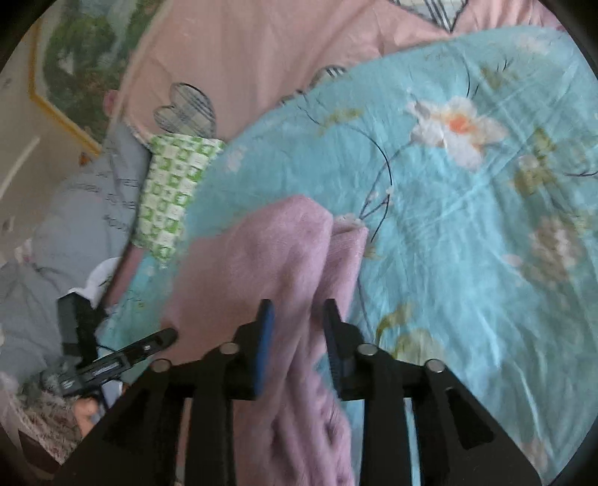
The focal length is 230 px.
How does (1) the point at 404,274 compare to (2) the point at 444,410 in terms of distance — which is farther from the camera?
(1) the point at 404,274

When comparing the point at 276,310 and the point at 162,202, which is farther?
the point at 162,202

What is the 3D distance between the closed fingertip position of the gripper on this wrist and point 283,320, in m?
0.02

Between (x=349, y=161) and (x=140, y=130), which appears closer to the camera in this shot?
(x=349, y=161)

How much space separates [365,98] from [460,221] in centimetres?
21.0

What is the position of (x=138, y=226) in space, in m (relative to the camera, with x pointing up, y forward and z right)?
(0.057, 0.544, -0.455)

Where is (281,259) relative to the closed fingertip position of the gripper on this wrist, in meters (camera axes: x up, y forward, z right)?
(0.027, 0.037, -0.012)

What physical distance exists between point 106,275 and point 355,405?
597 millimetres

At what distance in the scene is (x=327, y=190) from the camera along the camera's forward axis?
0.807ft

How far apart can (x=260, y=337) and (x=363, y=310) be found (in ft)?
0.31

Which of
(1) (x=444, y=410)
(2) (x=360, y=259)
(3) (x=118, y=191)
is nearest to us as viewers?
(1) (x=444, y=410)

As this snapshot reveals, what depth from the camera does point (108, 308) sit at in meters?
0.50

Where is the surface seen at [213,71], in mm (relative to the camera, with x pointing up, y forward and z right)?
(351, 340, -167)

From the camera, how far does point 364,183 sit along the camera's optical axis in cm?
21.7

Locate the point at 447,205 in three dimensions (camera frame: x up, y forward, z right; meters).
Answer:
(0.034, 0.156, 0.122)

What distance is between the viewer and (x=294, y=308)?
0.14 metres

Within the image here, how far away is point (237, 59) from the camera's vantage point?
1.032 ft

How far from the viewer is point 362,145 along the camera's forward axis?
23.1cm

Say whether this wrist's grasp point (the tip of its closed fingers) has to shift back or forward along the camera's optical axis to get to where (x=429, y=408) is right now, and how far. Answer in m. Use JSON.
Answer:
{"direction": "back", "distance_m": 0.078}

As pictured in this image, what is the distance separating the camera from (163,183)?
1.703ft

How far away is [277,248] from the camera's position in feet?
0.57

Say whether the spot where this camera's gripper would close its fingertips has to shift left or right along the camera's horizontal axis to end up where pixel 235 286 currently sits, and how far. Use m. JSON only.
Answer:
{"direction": "left", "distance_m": 0.050}

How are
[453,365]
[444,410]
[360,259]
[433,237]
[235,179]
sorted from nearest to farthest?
[444,410]
[453,365]
[433,237]
[360,259]
[235,179]

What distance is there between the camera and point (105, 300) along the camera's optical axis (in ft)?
1.64

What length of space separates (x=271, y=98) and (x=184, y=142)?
278 millimetres

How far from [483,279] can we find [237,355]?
15.6 cm

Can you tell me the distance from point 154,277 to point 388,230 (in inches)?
23.01
